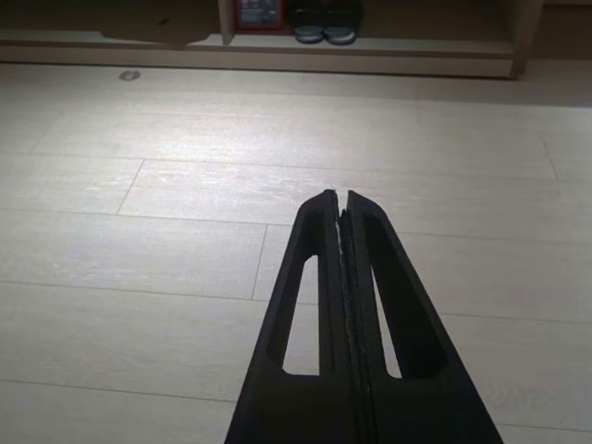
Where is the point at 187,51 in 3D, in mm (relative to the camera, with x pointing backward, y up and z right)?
(-1563, 480, -304)

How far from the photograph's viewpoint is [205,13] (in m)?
1.704

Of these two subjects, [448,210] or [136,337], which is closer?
[136,337]

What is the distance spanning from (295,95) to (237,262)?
0.619 meters

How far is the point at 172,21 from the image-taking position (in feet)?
5.486

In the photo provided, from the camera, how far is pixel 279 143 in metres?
1.322

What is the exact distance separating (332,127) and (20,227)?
739 millimetres

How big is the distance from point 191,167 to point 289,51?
1.640 feet

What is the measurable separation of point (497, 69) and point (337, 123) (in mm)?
494

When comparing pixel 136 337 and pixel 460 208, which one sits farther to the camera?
pixel 460 208

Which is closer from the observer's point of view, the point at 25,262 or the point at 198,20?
the point at 25,262

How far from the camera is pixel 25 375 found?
85.8cm

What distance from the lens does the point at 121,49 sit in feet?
5.179

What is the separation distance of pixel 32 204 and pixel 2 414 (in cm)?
49.6

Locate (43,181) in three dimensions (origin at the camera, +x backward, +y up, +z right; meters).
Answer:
(-1.225, 0.091, -0.562)

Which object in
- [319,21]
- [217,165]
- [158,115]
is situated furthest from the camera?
[319,21]

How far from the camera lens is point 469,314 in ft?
3.074

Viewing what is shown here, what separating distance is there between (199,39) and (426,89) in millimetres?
652

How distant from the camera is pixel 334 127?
1.371 m

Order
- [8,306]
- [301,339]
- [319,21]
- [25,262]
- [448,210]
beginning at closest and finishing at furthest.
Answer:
1. [301,339]
2. [8,306]
3. [25,262]
4. [448,210]
5. [319,21]

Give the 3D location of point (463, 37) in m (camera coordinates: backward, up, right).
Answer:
(-1.566, 0.518, 0.471)

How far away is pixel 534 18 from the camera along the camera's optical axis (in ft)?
4.659

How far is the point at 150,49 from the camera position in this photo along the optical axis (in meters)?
1.572
